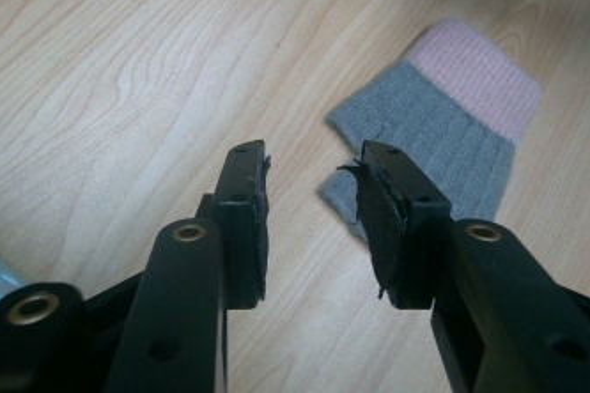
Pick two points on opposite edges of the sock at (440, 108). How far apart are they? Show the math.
True span ≈ 8.9 cm
Opposite edges: (385, 72), (512, 156)
Span in pixels = √((512 - 385)² + (156 - 72)²) = 152 px
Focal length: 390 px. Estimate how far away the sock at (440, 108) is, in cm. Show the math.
Distance from the camera = focal length × true span / span in pixels = 390 × 8.9 / 152 = 22.8 cm
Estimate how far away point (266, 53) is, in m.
0.226
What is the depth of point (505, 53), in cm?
23.9
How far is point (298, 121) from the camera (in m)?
0.217
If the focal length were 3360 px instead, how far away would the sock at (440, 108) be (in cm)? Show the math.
Distance from the camera = focal length × true span / span in pixels = 3360 × 8.9 / 152 = 196.7 cm
